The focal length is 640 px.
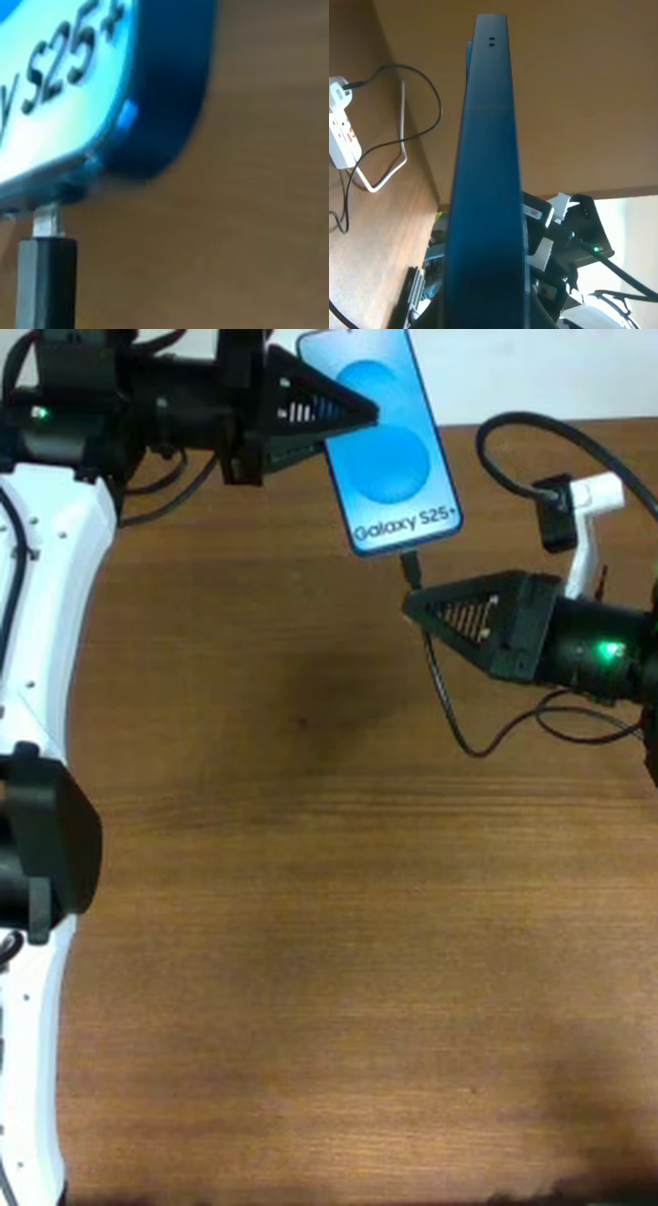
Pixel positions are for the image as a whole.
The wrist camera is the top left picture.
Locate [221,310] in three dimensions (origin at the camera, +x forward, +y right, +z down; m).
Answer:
(0.500, 0.042, 0.112)

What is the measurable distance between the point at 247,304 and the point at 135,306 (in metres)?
0.148

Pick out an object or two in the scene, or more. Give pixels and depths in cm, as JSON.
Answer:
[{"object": "charger", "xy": [46, 290], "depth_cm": 9.1}, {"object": "phone", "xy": [72, 24], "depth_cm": 6.7}]

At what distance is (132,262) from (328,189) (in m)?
0.227

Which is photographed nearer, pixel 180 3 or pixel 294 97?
pixel 180 3

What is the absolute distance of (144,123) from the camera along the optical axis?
56 mm

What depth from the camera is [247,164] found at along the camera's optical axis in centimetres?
55.2

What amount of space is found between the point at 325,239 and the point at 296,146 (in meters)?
0.091

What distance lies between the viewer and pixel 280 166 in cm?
51.9

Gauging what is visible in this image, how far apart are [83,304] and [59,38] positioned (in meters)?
0.630

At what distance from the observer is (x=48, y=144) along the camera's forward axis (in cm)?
6.6

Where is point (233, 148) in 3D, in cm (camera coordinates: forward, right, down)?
(57.8, 5.7, -1.3)

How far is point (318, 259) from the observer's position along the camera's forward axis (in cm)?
44.7

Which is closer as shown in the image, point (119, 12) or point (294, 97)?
point (119, 12)

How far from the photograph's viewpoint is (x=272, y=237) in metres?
0.490

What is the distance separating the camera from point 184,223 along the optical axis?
588mm

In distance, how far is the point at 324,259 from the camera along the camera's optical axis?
442 mm
